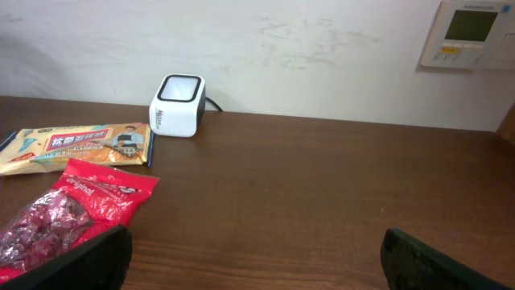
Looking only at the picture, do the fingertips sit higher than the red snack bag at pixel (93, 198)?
no
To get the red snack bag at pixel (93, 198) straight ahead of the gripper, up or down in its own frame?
down
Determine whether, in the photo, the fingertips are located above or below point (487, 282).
above
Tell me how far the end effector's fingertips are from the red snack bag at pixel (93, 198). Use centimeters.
25.8
